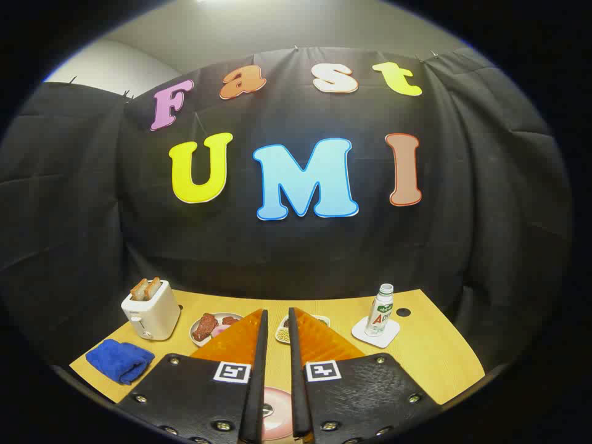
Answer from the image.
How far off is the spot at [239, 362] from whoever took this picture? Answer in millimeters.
~72 millimetres.

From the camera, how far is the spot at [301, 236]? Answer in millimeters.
~580 millimetres.

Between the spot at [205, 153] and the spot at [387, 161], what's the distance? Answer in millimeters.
~559 millimetres.

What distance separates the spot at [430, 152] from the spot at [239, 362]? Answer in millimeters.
~727 millimetres.

